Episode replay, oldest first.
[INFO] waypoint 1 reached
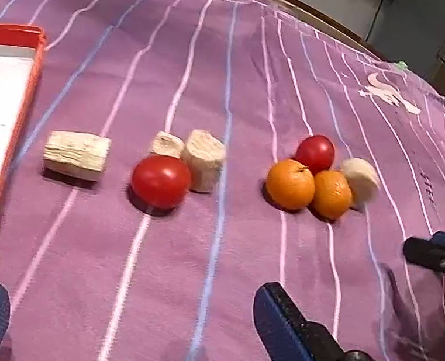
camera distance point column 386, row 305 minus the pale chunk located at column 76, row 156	4 centimeters.
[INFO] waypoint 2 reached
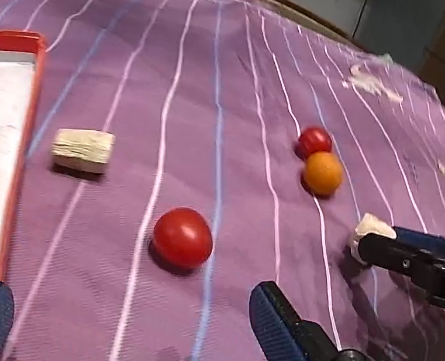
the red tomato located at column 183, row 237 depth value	18 centimeters.
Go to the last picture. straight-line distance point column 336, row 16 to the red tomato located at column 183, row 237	197 centimeters.
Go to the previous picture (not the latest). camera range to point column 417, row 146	42 centimeters.
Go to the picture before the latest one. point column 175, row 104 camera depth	28 centimeters.
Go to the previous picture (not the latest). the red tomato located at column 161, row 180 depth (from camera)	19 centimeters.
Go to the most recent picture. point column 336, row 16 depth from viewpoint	178 centimeters.
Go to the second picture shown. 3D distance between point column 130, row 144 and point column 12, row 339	16 centimeters.
